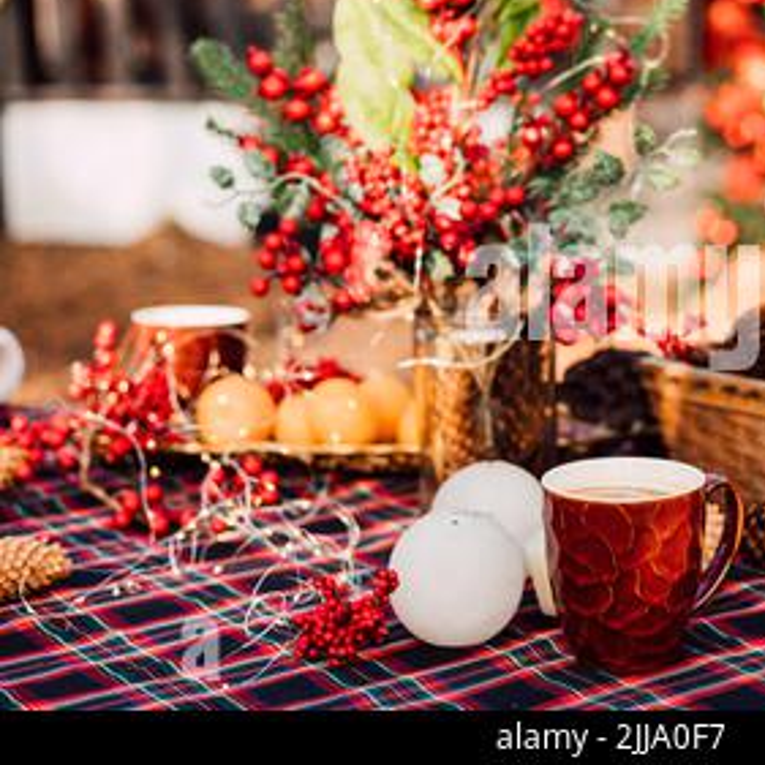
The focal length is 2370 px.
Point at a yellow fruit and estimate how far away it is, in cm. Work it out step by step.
Location: (235, 412)
Edges: (197, 415), (276, 409)
Span in pixels = sqrt((276 - 197)**2 + (415 - 409)**2) = 79 px
Physical span ~ 5.5 cm
Distance from the camera = focal length * physical span / span in pixels = 2370 * 5.5 / 79 = 165.0 cm
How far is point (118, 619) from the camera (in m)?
1.389
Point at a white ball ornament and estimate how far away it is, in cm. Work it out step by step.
Location: (456, 578)
Edges: (450, 646), (464, 513)
Span in pixels = sqrt((464 - 450)**2 + (646 - 513)**2) = 134 px
Physical span ~ 7.6 cm
Distance from the camera = focal length * physical span / span in pixels = 2370 * 7.6 / 134 = 134.4 cm
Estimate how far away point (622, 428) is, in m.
1.635
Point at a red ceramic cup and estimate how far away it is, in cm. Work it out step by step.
Location: (632, 556)
Edges: (616, 671), (649, 458)
Span in pixels = sqrt((649 - 616)**2 + (671 - 458)**2) = 216 px
Physical span ~ 11.8 cm
Distance from the camera = focal length * physical span / span in pixels = 2370 * 11.8 / 216 = 129.5 cm
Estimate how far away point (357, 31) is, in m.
1.575
